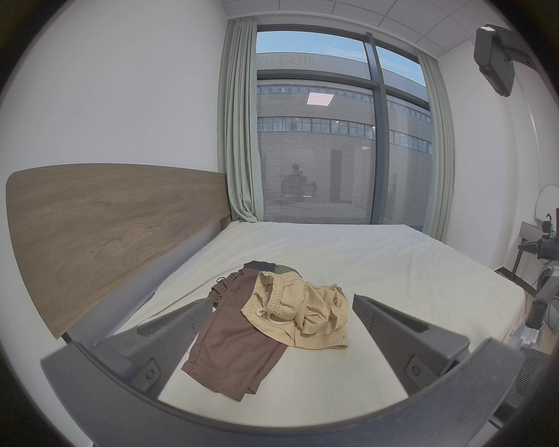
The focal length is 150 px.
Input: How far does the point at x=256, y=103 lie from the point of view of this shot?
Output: I'd say 1.184 metres.
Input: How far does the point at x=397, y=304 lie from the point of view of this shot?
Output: I'd say 0.423 metres.
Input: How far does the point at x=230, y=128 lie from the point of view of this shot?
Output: I'd say 1.181 metres.
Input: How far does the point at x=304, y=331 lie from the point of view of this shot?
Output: I'd say 0.347 metres.
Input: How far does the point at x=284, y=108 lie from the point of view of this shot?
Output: I'd say 1.317 metres.
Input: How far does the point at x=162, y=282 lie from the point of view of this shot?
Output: I'd say 0.556 metres.
